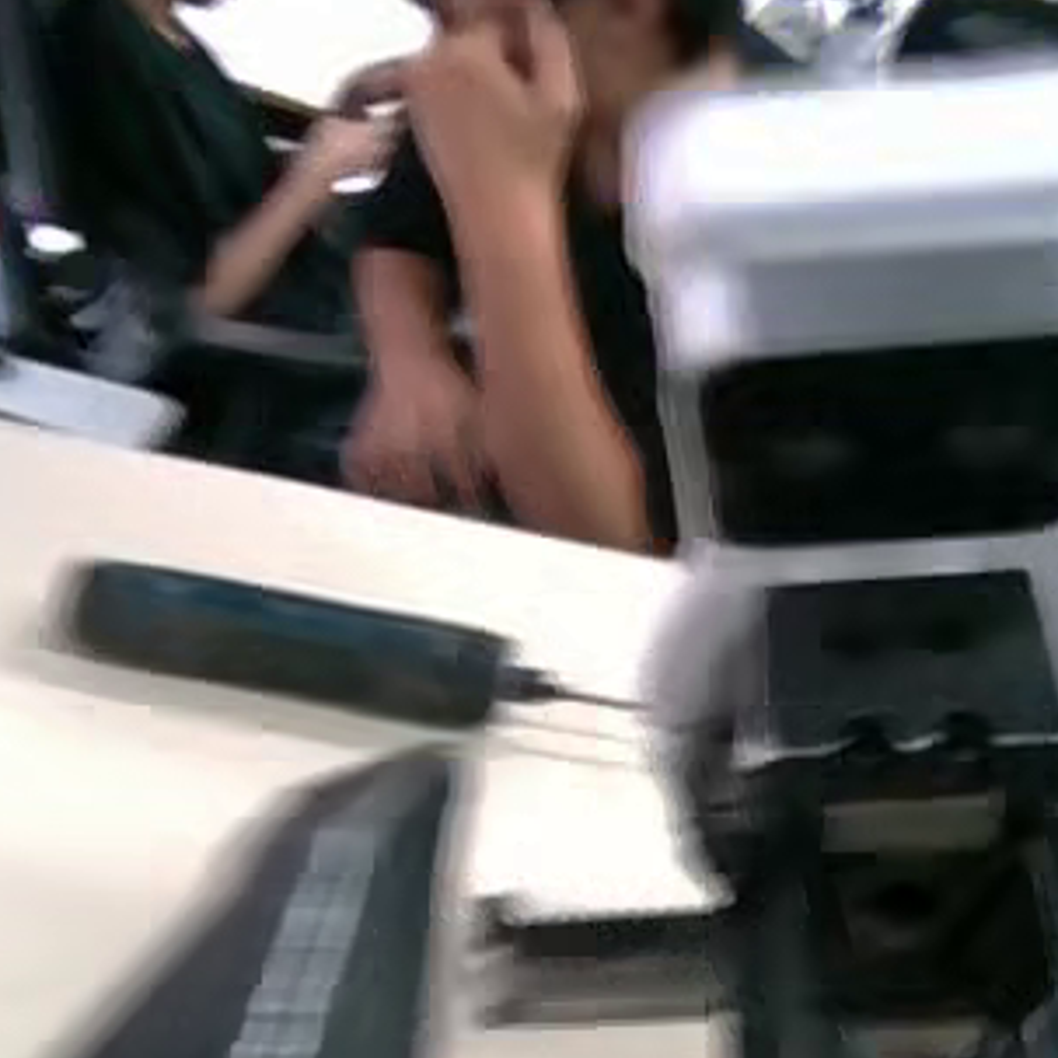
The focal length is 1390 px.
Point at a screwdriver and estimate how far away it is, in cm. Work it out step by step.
Pixel: (137, 616)
Opposite edges: (333, 704), (353, 605)
Size in pixels = sqrt((353 - 333)^2 + (704 - 605)^2) = 101 px
Real size: about 3.8 cm
Distance = focal length * real size / size in pixels = 1390 * 3.8 / 101 = 52.3 cm
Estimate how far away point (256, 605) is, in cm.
51.1
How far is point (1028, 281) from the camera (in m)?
0.120
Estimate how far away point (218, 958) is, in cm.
7.1
